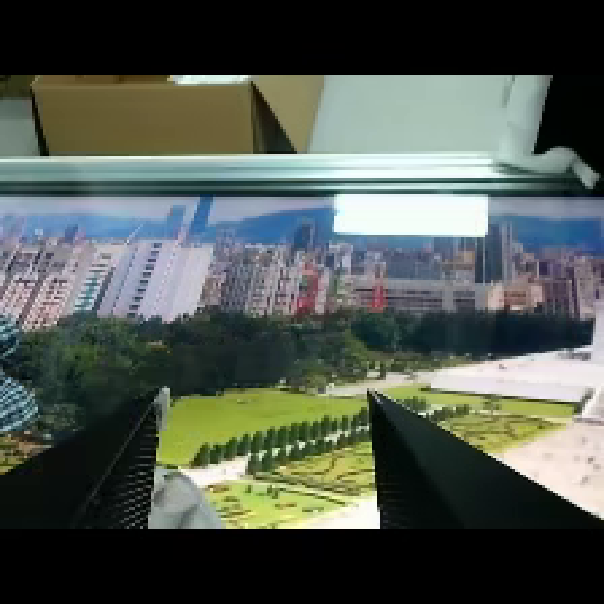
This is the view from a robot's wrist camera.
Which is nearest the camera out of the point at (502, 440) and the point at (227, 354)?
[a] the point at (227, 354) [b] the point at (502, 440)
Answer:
[b] the point at (502, 440)
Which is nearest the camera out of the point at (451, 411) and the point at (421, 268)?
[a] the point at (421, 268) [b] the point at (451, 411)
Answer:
[b] the point at (451, 411)
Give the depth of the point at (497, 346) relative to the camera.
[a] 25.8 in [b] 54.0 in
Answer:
[a] 25.8 in
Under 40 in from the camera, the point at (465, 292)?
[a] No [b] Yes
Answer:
[b] Yes
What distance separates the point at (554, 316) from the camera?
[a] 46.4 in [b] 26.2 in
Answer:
[b] 26.2 in
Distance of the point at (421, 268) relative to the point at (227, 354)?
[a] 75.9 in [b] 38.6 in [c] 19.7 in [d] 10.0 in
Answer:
[d] 10.0 in
